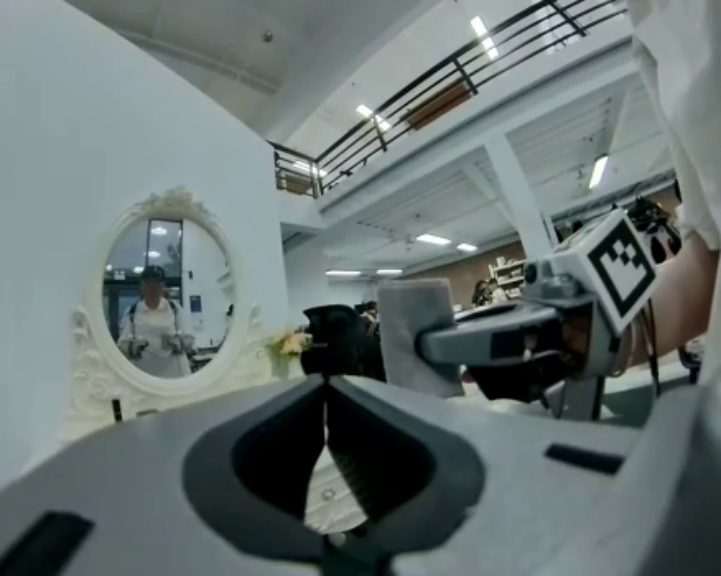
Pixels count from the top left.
In this image, the depth of the spot at pixel (483, 417) is roughly 0.07 m.
The spot at pixel (427, 267) and the spot at pixel (144, 356) are 5.55 m apart.
Relative to the camera, the spot at pixel (303, 201) sits at a depth of 3.35 m.
